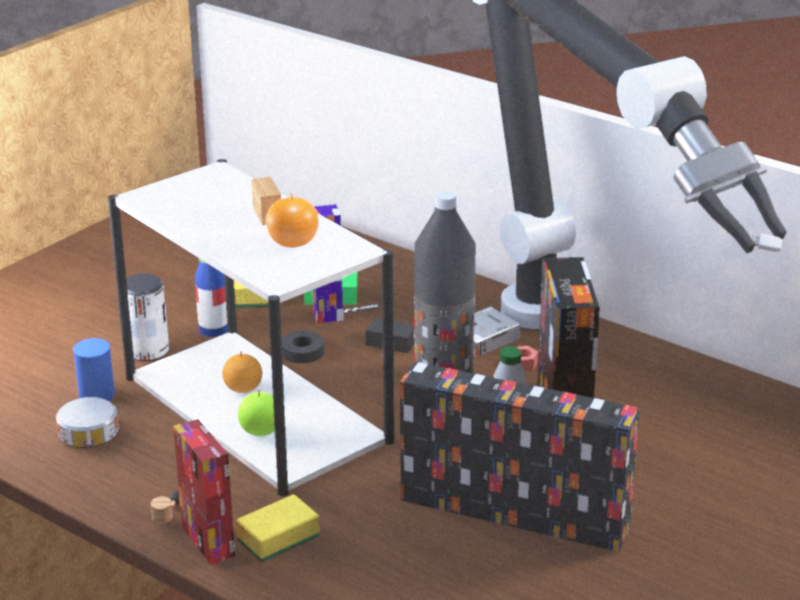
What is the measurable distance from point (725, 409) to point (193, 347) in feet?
2.65

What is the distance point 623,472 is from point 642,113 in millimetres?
488

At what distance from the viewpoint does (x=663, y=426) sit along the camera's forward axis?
7.718 feet

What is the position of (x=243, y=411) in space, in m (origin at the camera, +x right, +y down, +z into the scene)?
(-0.218, 0.156, 2.289)

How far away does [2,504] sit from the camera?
294.9 centimetres

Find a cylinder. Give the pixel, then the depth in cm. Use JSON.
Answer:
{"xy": [94, 369], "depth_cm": 238.0}

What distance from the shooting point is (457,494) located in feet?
7.08

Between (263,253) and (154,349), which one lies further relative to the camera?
(154,349)

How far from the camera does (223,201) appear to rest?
7.570 ft

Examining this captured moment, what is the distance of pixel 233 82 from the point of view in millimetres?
3012

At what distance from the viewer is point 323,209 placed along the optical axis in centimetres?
253.9

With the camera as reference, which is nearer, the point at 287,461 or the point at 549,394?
the point at 549,394

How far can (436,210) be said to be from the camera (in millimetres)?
2308

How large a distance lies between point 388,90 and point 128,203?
0.64 m

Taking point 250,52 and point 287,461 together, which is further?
point 250,52

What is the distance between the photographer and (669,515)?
85.41 inches

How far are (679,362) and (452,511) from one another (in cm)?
52.0

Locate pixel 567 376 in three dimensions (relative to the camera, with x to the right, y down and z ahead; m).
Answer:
(0.232, 0.106, 2.276)
